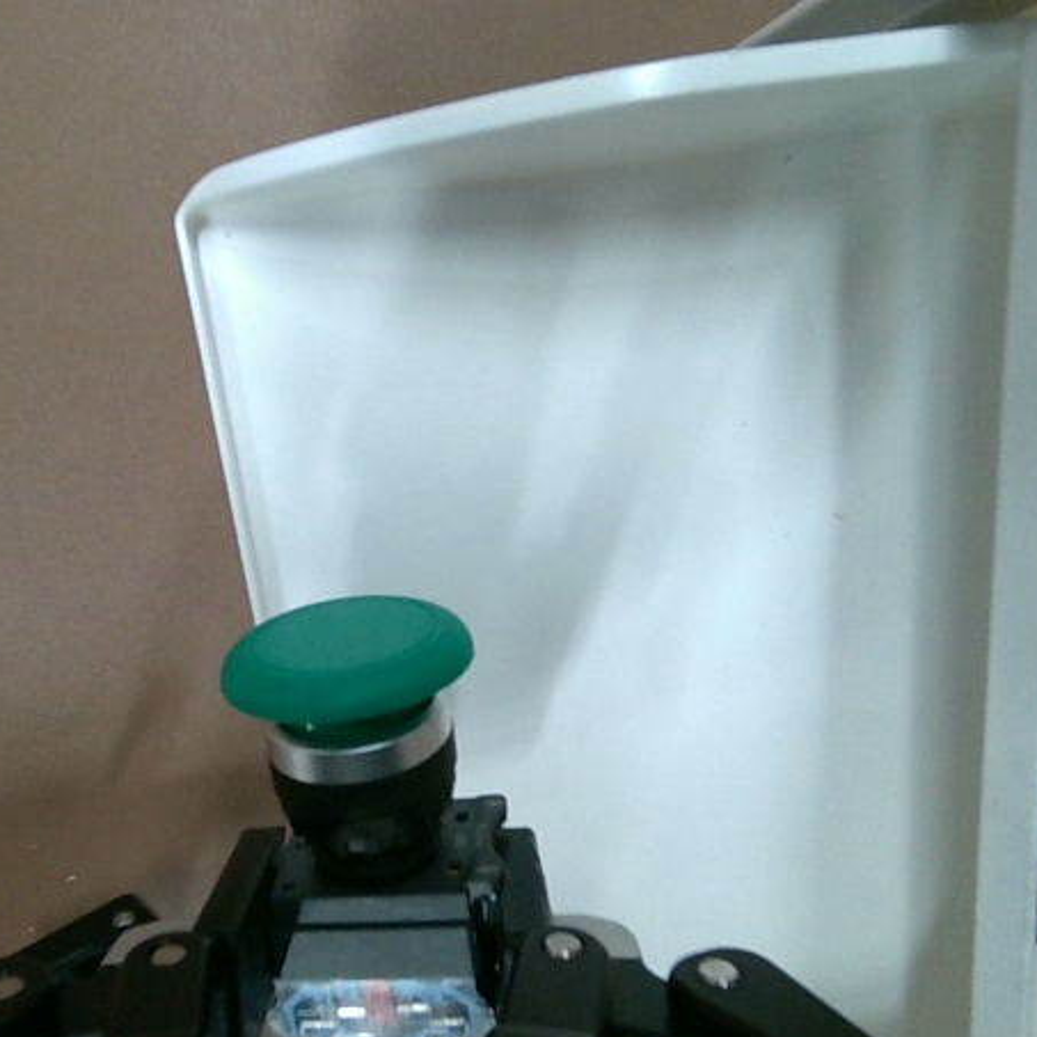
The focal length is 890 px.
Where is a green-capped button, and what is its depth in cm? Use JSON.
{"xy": [335, 665], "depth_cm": 13.4}
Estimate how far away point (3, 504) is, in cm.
25.8
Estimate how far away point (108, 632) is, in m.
0.272
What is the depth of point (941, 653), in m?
0.209
